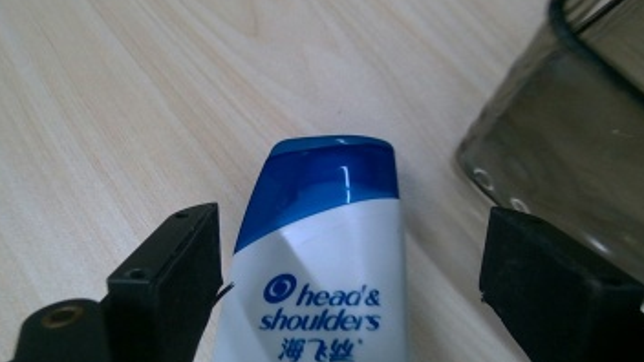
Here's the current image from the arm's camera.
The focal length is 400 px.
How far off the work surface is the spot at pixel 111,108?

about 0.0 cm

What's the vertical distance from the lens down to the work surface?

about 14.6 cm

